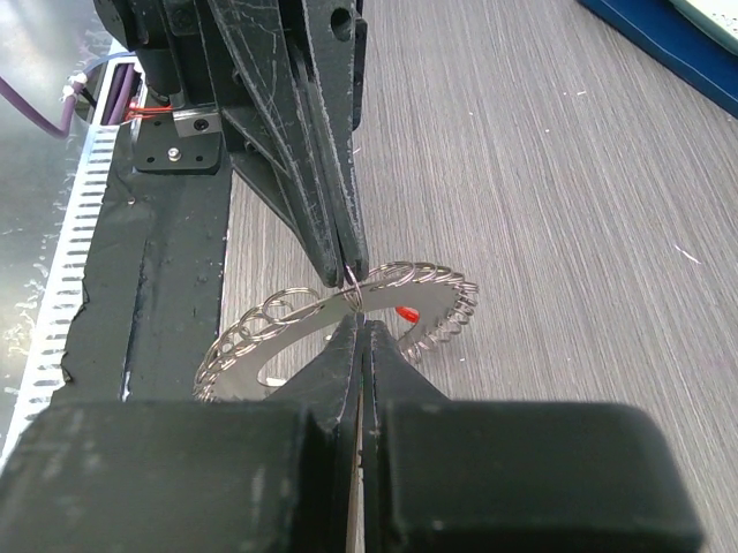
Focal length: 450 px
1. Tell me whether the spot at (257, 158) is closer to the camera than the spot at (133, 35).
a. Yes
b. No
a.
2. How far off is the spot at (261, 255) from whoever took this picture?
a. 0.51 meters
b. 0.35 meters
b.
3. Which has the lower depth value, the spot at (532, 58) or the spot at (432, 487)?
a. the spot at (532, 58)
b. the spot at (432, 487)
b.
